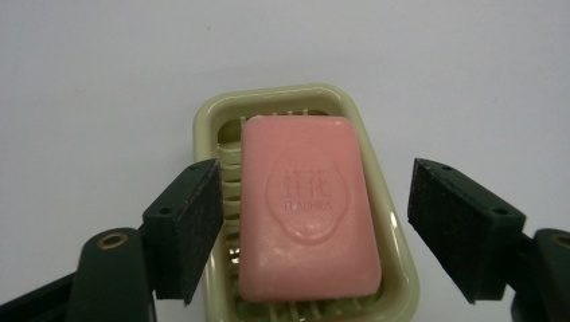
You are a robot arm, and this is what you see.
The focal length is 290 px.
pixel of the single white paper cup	not in this picture
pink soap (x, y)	(305, 207)
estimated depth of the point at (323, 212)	0.109 meters
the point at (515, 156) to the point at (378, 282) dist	0.143 meters
